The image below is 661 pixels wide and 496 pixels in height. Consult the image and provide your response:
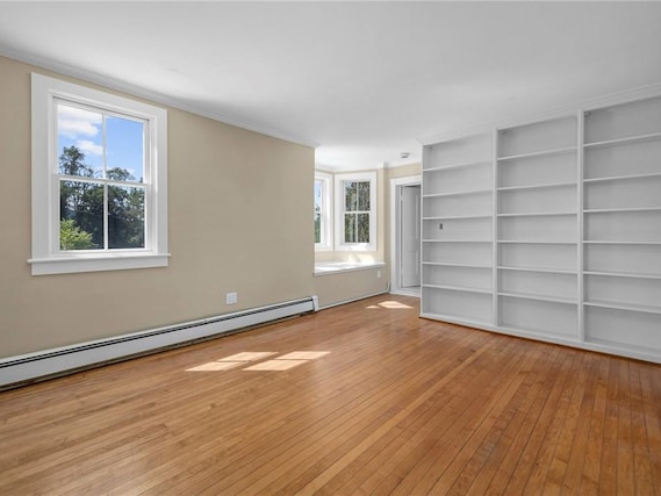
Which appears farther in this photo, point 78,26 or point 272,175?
point 272,175

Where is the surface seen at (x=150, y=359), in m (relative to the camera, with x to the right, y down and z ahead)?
(-1.73, 1.08, 3.40)

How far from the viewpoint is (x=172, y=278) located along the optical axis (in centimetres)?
376

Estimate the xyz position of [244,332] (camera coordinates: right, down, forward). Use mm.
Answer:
(-1058, 1049, 4315)

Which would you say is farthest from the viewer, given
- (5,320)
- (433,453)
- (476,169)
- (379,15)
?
(476,169)

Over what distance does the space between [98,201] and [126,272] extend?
0.70m

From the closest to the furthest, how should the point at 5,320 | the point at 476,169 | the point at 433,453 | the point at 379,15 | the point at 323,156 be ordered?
1. the point at 433,453
2. the point at 379,15
3. the point at 5,320
4. the point at 476,169
5. the point at 323,156

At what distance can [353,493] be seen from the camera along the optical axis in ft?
5.25

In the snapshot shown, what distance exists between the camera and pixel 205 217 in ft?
13.3

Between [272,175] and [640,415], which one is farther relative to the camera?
[272,175]

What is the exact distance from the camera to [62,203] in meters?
3.08

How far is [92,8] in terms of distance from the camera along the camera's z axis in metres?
2.23

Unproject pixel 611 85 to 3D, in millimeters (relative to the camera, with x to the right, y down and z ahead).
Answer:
(2632, -1521, 3147)

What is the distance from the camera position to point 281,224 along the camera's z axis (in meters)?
4.96

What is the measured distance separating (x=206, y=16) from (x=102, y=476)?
2.72 meters

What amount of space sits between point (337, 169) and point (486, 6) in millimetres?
5136

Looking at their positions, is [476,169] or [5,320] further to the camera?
[476,169]

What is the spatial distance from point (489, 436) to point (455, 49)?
272 centimetres

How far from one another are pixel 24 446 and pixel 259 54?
2.99 meters

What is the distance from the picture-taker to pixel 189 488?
5.44 ft

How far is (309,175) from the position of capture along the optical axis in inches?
212

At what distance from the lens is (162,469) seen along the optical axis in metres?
1.80

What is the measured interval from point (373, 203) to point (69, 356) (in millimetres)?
5377
